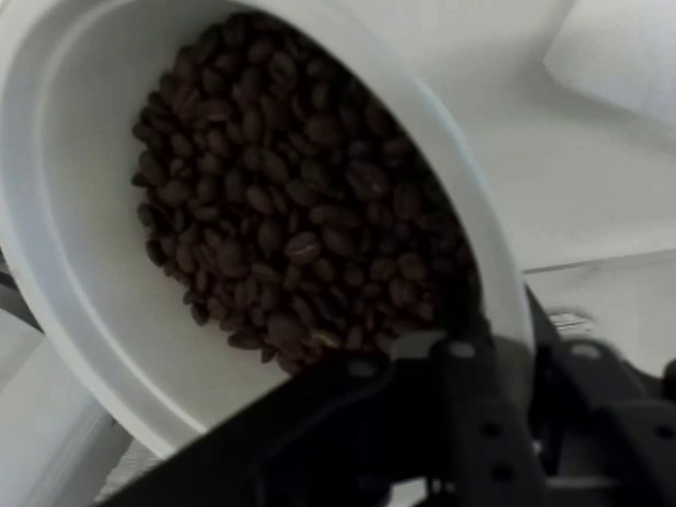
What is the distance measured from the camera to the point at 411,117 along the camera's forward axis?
12.3 centimetres

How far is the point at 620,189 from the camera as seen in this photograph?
0.823 feet

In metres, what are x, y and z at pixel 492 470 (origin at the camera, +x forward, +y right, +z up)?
(0.089, 0.019, -0.027)

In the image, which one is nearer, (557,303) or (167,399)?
(167,399)

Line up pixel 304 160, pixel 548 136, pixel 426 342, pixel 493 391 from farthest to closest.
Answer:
1. pixel 548 136
2. pixel 304 160
3. pixel 426 342
4. pixel 493 391

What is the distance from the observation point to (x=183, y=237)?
201mm

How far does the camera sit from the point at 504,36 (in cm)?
22.8

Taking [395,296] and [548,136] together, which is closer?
[395,296]

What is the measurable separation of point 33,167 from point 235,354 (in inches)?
3.05

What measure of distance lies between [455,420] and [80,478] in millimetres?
314

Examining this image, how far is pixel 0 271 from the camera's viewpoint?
0.361 metres

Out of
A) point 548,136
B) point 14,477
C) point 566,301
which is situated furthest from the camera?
point 14,477

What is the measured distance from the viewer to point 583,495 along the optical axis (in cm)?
9.4

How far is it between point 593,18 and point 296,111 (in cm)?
9.6

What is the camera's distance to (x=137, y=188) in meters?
0.206

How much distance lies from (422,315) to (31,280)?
0.357 ft

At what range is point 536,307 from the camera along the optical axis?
146mm

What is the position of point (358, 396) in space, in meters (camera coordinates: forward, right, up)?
(0.112, 0.003, -0.022)

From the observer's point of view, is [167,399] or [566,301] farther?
[566,301]

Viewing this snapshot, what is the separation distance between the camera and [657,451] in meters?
0.092

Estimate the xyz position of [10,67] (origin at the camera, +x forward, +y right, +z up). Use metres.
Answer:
(0.163, -0.075, 0.043)

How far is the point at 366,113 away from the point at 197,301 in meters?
0.080

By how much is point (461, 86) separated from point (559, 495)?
6.93 inches
